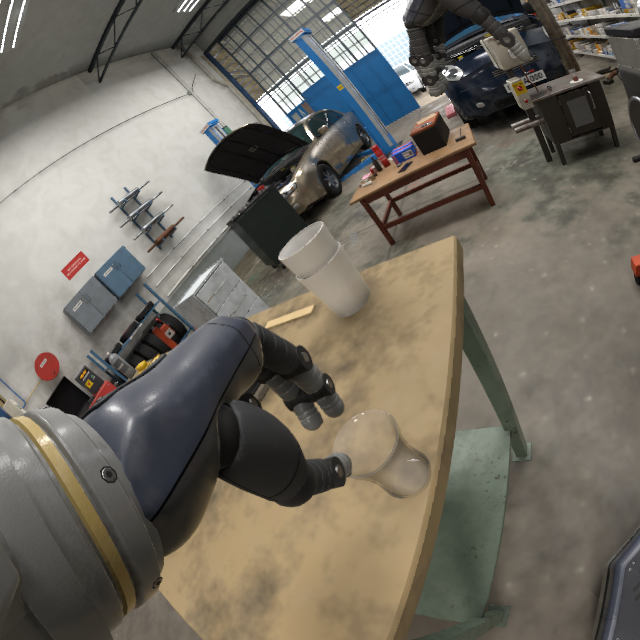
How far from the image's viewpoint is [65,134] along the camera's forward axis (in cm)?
385.9

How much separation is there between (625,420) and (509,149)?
268.0 cm

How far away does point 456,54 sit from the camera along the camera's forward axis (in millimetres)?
2709

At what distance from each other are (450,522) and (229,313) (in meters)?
2.161

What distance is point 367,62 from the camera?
6255mm

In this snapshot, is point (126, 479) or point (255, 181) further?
point (255, 181)

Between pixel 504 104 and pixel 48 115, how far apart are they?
290.77 inches

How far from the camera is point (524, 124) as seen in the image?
1.626 metres

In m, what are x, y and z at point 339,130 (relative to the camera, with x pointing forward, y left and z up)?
(5.463, -0.382, 3.716)

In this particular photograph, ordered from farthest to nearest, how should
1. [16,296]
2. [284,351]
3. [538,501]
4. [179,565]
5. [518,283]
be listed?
[16,296], [518,283], [538,501], [179,565], [284,351]

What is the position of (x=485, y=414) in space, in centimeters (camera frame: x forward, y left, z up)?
(107.2, -63.7, -36.4)

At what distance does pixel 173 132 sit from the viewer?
5.765 metres

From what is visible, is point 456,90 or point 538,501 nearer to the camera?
point 538,501

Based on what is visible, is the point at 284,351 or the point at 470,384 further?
the point at 470,384

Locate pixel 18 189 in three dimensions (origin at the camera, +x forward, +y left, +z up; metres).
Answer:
(3.198, 4.937, 2.137)

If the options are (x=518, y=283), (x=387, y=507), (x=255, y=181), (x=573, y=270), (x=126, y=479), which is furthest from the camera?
(x=255, y=181)

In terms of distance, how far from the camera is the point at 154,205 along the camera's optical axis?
5211mm

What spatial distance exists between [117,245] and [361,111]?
471.1 centimetres

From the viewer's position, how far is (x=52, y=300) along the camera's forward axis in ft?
11.732

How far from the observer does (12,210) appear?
122.99 inches

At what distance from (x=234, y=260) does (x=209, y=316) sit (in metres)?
4.269

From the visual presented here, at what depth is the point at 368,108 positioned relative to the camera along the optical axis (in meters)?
4.486

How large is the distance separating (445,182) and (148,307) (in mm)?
4282
